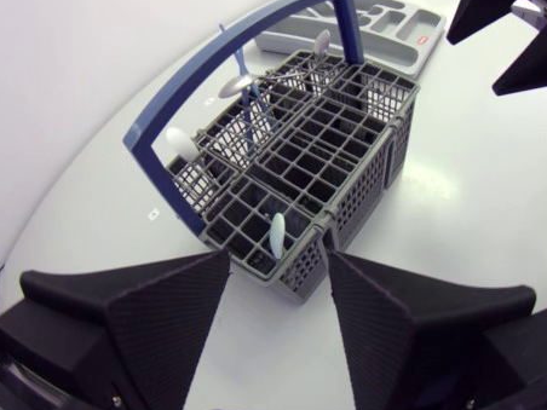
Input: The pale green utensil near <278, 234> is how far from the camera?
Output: Maybe 16.5 centimeters.
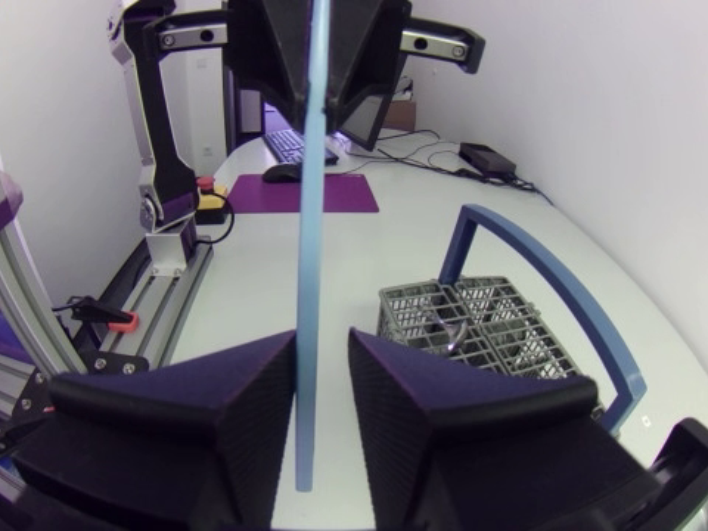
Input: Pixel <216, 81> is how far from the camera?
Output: Maybe 228.4 centimeters.
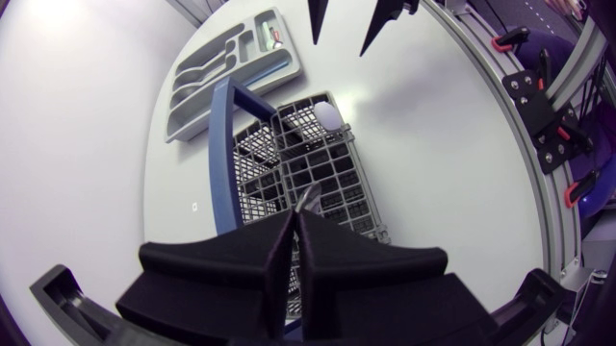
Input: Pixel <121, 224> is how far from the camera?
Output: Maybe 44.7 centimeters.
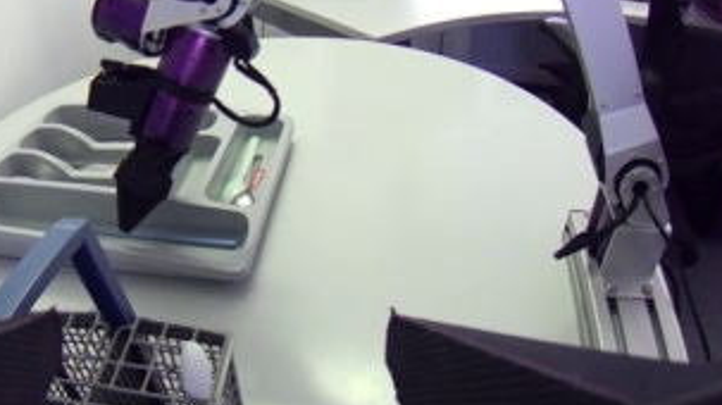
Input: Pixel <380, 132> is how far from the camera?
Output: Maybe 71.5 centimeters.
